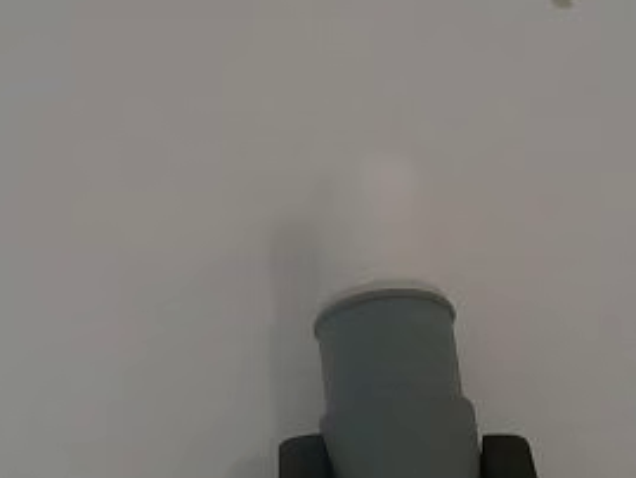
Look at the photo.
- Estimate the camera's range to point column 117, row 282. (Unit: centimeters)
- Around 21.8cm
- Compute the depth of point column 568, row 176 in camera coordinates. (Unit: centimeters)
- Around 22.7cm
- How far off is point column 239, row 84 from whoever took this picture (centimeters)?
- Around 24.8cm
- Need the closer of point column 367, row 13 and point column 256, row 334 to the camera.
- Point column 256, row 334
